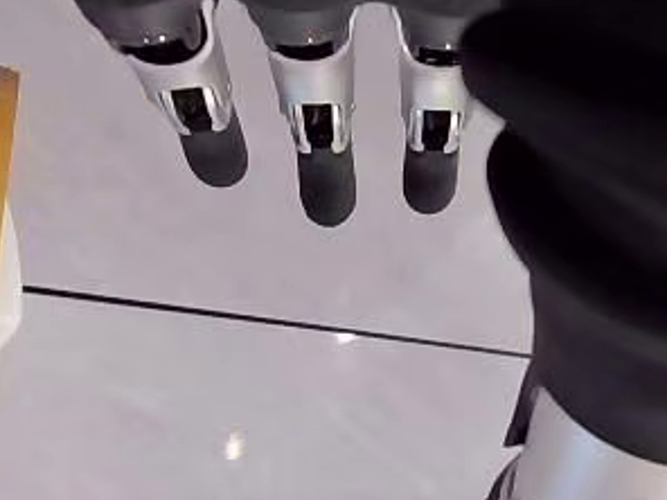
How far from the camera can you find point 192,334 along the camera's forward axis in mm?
587

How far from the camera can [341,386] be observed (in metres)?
0.637

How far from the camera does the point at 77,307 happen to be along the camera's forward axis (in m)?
0.547

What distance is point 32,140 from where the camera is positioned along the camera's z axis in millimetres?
612

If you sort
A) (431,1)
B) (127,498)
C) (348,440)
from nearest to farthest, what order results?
(431,1), (127,498), (348,440)

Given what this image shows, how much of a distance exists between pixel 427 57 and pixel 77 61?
58.2 centimetres

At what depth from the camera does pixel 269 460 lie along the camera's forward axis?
1.813 ft

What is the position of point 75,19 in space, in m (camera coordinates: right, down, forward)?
(-0.245, -0.218, 0.714)

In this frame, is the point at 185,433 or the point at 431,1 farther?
the point at 185,433

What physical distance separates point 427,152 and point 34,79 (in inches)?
21.14

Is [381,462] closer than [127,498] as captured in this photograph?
No

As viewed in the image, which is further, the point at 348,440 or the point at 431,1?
the point at 348,440

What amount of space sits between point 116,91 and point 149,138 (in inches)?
2.20

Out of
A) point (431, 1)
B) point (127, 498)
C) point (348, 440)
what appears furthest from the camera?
point (348, 440)

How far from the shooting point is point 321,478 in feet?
1.864

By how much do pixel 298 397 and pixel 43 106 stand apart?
334mm

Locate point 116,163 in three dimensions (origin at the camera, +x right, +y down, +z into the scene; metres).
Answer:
(-0.191, -0.074, 0.644)

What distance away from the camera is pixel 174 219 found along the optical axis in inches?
25.34

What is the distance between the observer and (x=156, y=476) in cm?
50.2

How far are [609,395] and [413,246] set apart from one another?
67.6 centimetres

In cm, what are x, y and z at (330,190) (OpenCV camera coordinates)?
(-0.1, -1.9, 22.6)

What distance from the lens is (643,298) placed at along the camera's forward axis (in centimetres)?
9.8

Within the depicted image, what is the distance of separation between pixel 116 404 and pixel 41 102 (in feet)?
0.932
